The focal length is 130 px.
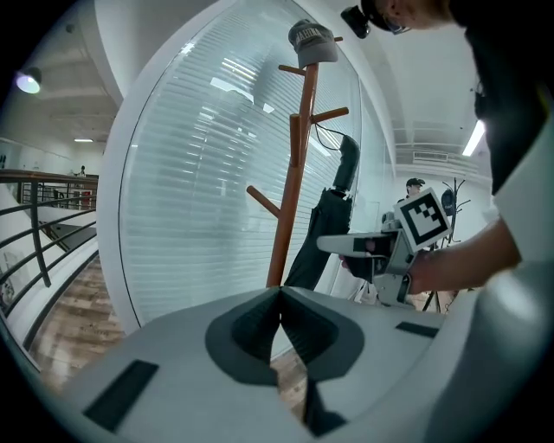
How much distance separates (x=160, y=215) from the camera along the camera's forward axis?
0.742ft

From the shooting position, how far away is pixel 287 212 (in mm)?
246

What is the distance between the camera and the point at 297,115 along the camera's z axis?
0.497ft

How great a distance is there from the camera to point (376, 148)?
1.098 m

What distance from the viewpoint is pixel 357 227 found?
3.091ft

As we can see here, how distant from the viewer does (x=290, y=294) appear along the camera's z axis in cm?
9.1

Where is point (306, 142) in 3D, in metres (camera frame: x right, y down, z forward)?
(0.061, -0.164, 0.241)

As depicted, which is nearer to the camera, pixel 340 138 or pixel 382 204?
pixel 340 138

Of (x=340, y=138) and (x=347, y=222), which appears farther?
(x=340, y=138)

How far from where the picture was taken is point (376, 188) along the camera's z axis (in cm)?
118.9

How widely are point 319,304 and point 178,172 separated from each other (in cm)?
33.1

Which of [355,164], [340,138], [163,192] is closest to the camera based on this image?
[355,164]

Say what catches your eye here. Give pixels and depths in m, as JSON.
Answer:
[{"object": "thin strap", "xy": [321, 131], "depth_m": 0.491}]

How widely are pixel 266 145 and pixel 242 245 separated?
30.1 centimetres

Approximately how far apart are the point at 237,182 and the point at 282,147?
19.2 centimetres

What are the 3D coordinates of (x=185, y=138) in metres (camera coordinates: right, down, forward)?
(-0.202, -0.183, 0.224)

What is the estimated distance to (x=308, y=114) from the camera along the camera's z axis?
0.750 ft

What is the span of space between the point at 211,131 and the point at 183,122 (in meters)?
0.068
